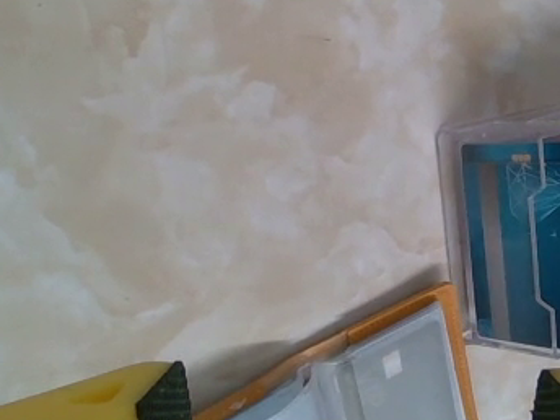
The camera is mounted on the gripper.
Please verify whether the lens is less than 60 cm from the spot at pixel (254, 256). Answer in JSON. Answer: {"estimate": true}
Please verify whether the lens is less than 10 cm from the spot at pixel (285, 91). Answer in JSON. Answer: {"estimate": false}
Please verify whether the lens is less than 46 cm from the spot at pixel (495, 7). Answer in JSON. Answer: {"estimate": true}
Please verify whether the lens is less than 18 cm from the spot at pixel (443, 256). Answer in JSON. Answer: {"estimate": false}
Please verify whether the lens is less than 50 cm from the spot at pixel (464, 121). Answer in JSON. Answer: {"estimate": true}
